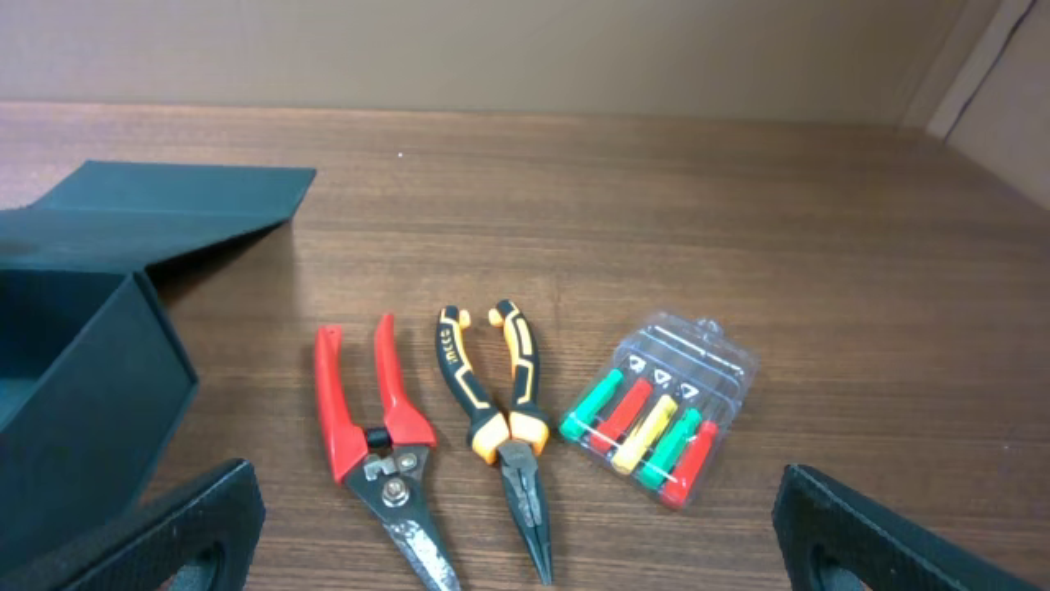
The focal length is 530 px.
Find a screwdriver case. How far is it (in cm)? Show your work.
Position in the image: (647, 421)
Edge pixels: (610, 361), (724, 436)
Size in the image = √((724 - 610)² + (436 - 361)²) = 136 px
Real size ≈ 7.2 cm
Depth = focal length × real size / size in the image = 530 × 7.2 / 136 = 28.1 cm
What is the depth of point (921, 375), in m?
0.328
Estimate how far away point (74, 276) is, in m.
0.239
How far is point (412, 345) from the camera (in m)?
0.323
